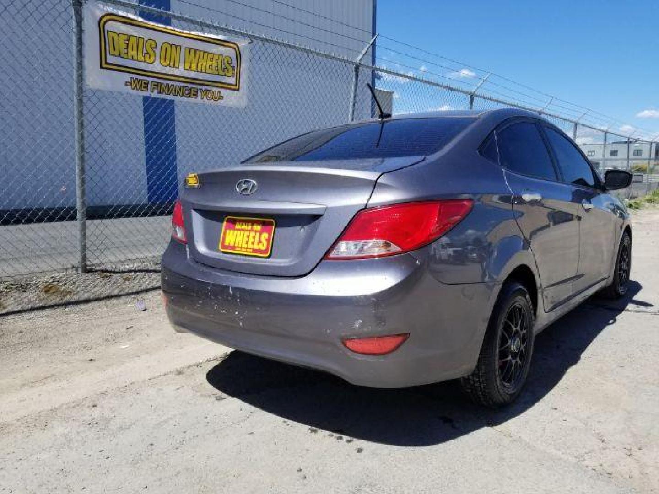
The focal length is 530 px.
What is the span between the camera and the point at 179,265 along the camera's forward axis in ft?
9.19

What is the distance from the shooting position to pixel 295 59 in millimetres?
15375

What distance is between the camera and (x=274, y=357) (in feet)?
8.03

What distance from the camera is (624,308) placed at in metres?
4.88

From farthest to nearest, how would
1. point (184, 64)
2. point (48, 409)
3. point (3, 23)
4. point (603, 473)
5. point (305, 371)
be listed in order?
point (3, 23) → point (184, 64) → point (305, 371) → point (48, 409) → point (603, 473)

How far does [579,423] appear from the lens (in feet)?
8.95

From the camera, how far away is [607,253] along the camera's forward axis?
4.44 metres

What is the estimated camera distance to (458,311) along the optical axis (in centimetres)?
238

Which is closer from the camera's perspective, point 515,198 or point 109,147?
point 515,198

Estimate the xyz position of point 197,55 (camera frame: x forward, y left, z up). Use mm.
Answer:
(5734, 1416, 2053)

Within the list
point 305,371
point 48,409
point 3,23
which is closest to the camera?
point 48,409

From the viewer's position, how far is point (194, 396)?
301 cm

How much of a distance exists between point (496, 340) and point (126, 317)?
9.89ft

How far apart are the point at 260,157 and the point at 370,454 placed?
1.83 m

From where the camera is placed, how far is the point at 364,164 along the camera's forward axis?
248 centimetres

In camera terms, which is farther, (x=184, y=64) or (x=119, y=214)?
(x=119, y=214)

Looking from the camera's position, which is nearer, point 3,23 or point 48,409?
point 48,409

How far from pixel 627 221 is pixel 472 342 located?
11.3 feet

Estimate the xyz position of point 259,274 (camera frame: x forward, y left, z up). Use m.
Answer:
(2.46, 0.32, -0.13)

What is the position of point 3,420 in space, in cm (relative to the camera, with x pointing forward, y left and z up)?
(272, 166, -88)

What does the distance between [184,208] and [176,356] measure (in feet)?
3.83

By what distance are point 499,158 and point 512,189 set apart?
20cm

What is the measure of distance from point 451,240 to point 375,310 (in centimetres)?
48
